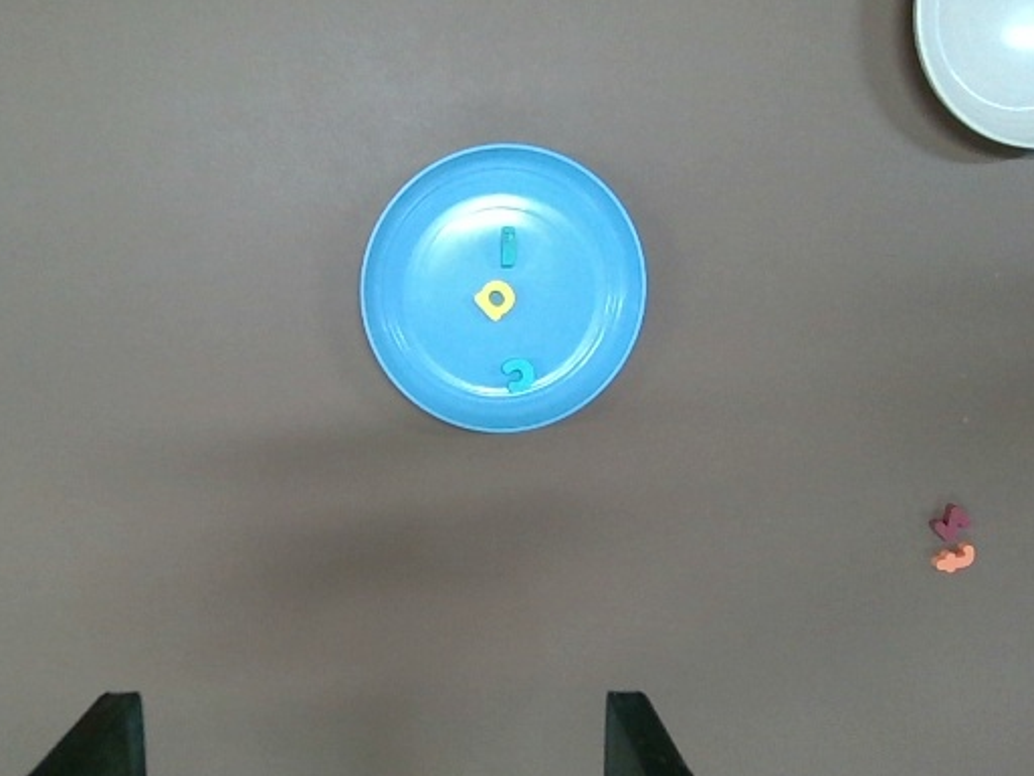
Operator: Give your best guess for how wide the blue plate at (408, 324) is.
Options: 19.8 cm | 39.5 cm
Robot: 19.8 cm
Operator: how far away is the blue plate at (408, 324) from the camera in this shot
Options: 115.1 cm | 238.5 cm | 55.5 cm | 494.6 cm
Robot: 55.5 cm
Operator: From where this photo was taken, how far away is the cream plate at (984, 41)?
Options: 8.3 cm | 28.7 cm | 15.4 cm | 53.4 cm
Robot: 53.4 cm
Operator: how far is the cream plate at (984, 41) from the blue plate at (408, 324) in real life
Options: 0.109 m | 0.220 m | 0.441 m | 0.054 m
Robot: 0.441 m
